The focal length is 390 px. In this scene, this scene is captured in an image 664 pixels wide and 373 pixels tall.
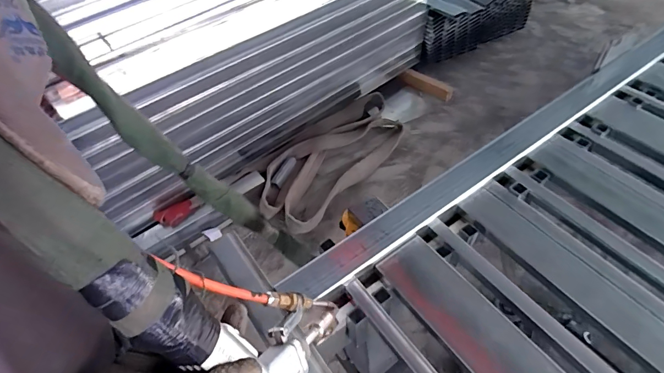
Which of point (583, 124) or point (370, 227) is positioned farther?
point (583, 124)

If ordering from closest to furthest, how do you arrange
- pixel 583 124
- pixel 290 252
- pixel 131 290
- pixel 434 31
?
pixel 131 290, pixel 583 124, pixel 290 252, pixel 434 31

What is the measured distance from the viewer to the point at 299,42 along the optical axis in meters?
1.692

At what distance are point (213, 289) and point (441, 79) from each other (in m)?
2.198

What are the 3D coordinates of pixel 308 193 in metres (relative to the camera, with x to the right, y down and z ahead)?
(-0.109, 0.034, 1.794)

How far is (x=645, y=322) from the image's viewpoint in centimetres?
47.2

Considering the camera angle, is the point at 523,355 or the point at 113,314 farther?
the point at 523,355

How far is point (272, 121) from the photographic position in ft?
5.945

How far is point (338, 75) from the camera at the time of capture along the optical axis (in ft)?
6.444

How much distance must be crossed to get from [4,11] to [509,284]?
548mm

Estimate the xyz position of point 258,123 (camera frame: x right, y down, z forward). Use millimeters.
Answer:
(-338, -289, 1781)

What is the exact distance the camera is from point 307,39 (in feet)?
5.652

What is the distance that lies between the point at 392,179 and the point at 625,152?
45.29 inches

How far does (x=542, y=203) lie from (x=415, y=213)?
19.8 centimetres

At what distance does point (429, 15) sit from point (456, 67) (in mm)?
371

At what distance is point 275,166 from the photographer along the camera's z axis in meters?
1.790

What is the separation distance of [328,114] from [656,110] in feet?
4.735

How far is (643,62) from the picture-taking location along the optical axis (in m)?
0.813

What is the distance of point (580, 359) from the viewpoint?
0.451m

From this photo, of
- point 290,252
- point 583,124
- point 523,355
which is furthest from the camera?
point 290,252

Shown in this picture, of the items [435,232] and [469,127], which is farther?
[469,127]

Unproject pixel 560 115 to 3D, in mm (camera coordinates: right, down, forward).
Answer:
(395, -123, 686)

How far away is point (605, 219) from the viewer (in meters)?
0.576
